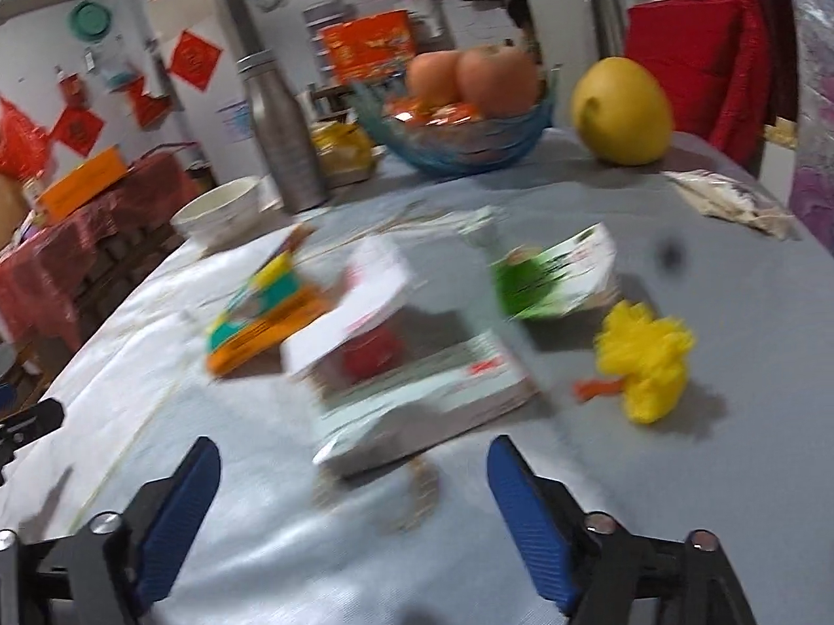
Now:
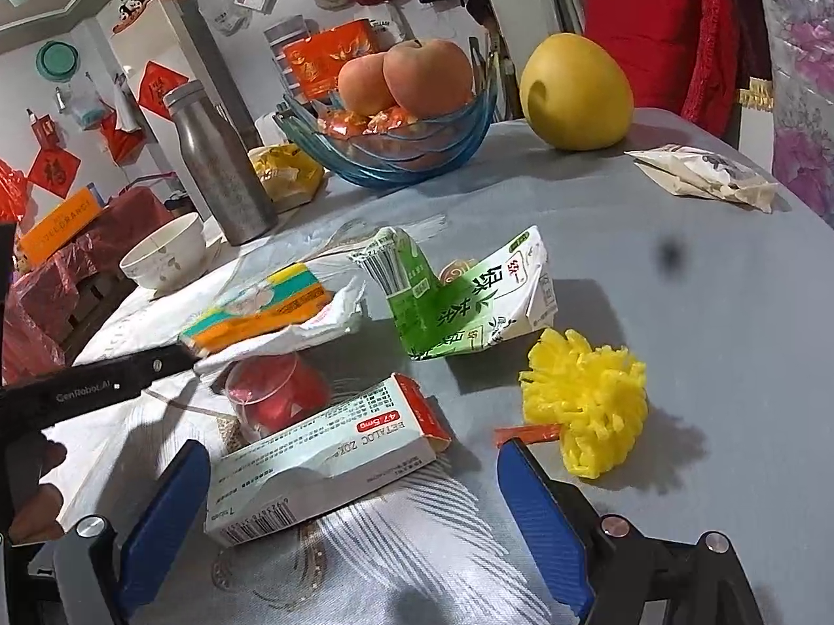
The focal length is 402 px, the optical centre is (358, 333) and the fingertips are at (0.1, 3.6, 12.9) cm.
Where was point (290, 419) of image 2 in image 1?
[381, 367]
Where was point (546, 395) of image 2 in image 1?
[619, 353]
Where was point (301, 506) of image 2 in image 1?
[411, 439]
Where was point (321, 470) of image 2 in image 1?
[432, 407]
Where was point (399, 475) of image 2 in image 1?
[498, 413]
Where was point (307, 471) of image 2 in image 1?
[419, 407]
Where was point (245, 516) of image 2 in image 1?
[363, 445]
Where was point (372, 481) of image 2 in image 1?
[476, 418]
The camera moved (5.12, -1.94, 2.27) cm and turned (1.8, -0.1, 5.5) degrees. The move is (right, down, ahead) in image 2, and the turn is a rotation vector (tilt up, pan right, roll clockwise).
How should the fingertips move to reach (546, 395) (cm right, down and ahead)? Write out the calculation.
Match in image 1: (619, 353)
Lens distortion: too large to triangulate
Estimated depth ≈ 12.4 cm
Right of the camera ≈ 6.3 cm
Down from the camera ≈ 2.1 cm
From the fingertips = (right, down, depth) − fingertips = (6.3, 2.1, 12.4) − (0.1, 3.6, 12.9) = (6.2, -1.5, -0.5) cm
Is that point where the fingertips would close? no
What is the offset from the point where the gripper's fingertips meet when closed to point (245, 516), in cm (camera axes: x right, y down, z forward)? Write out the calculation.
Match in image 1: (363, 445)
Lens distortion: too large to triangulate
Estimated depth ≈ 14.0 cm
Right of the camera ≈ -4.4 cm
Down from the camera ≈ 7.1 cm
From the fingertips = (right, down, depth) − fingertips = (-4.4, 7.1, 14.0) − (0.1, 3.6, 12.9) = (-4.5, 3.5, 1.1) cm
Is that point where the fingertips would close? no
